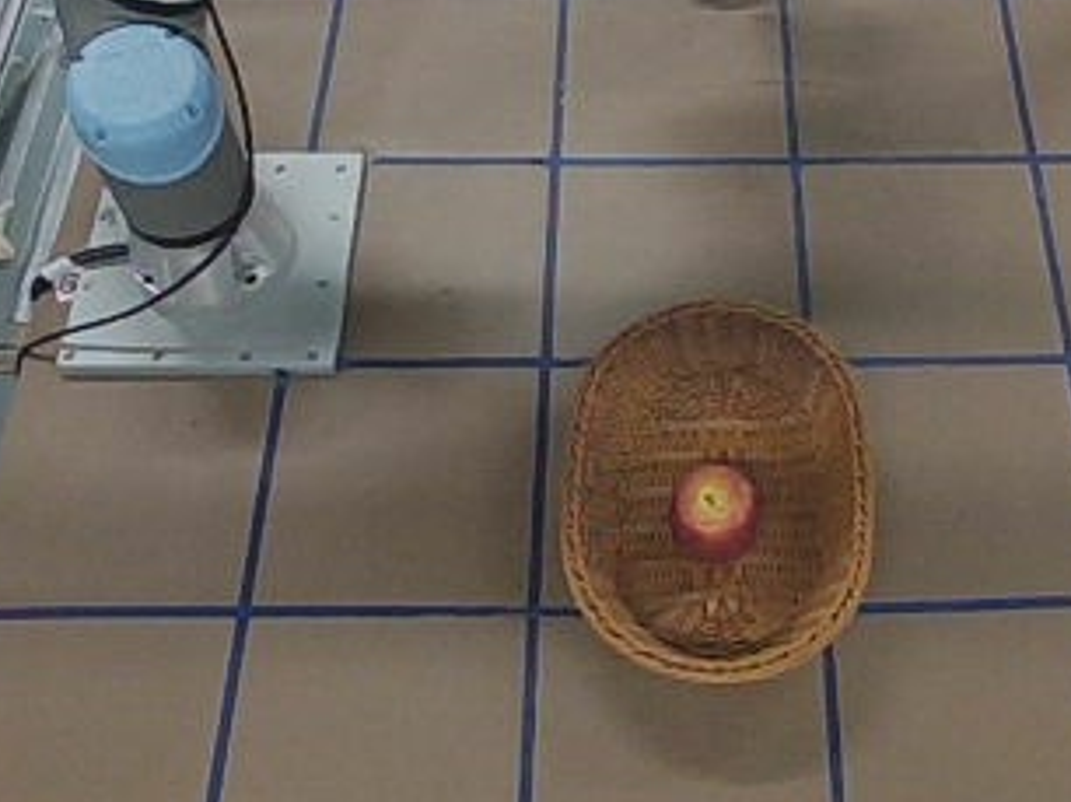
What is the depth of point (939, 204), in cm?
127.0
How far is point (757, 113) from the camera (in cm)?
133.5
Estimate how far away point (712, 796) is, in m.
0.990
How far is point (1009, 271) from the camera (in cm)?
123.1
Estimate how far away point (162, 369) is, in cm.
117.7
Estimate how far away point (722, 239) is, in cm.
125.2
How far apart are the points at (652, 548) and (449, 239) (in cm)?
39.1
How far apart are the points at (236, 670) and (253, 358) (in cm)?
29.4
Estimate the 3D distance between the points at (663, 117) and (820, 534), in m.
0.503
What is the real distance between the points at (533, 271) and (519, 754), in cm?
46.4
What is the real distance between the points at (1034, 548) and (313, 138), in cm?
81.3
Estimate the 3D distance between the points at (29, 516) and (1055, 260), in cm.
95.5
